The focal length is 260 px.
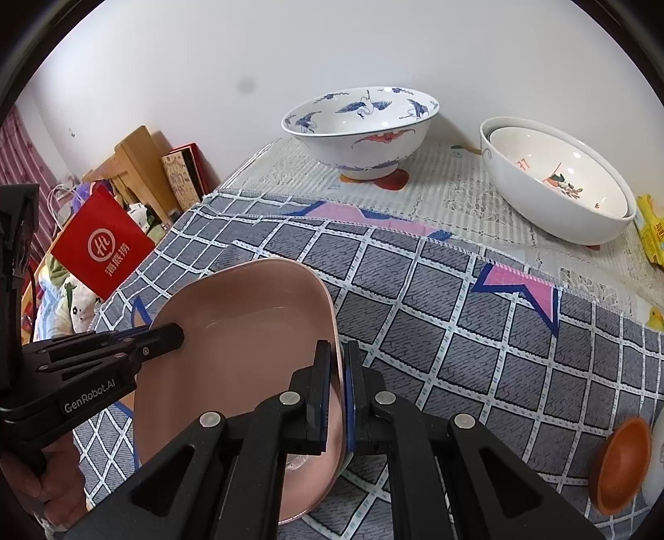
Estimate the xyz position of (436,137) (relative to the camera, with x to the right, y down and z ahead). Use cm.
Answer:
(14.6, -21.4, 31.0)

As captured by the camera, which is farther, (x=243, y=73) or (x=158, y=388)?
(x=243, y=73)

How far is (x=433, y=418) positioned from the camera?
6.8 centimetres

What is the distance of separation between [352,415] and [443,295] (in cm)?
12.7

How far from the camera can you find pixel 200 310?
0.536 feet

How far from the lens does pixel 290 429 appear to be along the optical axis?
6.7 cm

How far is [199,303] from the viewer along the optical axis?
163 mm

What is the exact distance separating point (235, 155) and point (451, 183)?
490 millimetres

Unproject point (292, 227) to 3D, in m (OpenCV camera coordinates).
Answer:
(-0.040, -0.051, 0.228)

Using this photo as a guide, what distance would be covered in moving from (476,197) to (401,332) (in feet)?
0.577

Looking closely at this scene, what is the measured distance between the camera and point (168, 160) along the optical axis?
54.8 cm

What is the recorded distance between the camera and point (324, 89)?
0.320 metres

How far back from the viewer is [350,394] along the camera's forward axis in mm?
82

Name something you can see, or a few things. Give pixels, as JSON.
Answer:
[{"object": "nested white bowls", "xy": [560, 182]}]

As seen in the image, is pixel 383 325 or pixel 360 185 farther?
pixel 360 185

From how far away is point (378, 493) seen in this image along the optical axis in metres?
0.103

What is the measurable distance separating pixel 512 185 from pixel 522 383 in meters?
0.157

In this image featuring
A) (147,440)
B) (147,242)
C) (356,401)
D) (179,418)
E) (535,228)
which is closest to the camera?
(356,401)
